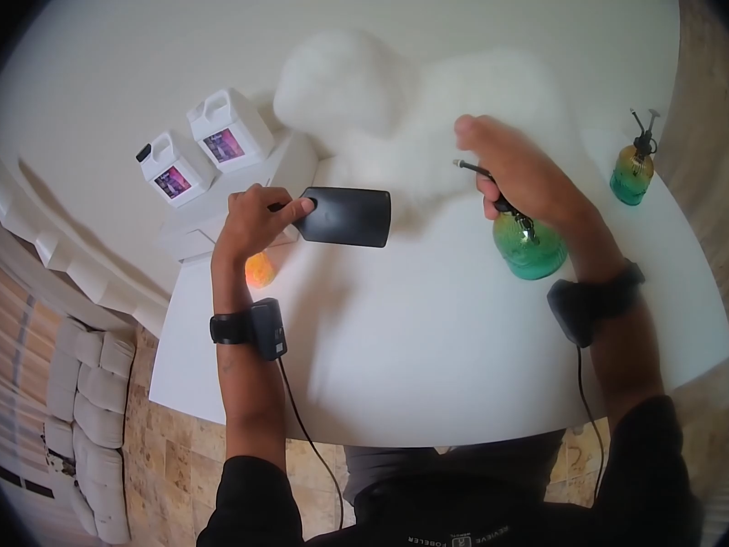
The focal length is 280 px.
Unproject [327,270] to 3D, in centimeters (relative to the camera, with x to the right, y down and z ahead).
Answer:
(-6.1, -0.5, 45.6)

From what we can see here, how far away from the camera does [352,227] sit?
0.350 meters

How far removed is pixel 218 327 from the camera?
11.66 inches

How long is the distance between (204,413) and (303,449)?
0.717 m

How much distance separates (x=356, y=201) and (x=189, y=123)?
0.419 meters

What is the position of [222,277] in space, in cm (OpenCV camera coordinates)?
(-16.5, 0.4, 29.5)

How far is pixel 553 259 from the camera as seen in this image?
0.789ft

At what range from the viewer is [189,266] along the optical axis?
0.615 m

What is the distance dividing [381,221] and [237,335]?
22.2 centimetres

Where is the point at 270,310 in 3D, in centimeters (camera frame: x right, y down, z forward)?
(-10.6, 4.1, 30.0)

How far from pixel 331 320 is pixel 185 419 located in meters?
1.545

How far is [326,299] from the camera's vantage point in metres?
0.429

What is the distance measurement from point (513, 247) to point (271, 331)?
0.911 ft

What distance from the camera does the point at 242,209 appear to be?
0.298m

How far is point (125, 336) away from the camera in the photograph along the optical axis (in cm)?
175.1

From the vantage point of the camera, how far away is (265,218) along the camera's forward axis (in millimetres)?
311

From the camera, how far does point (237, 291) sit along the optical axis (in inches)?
11.82
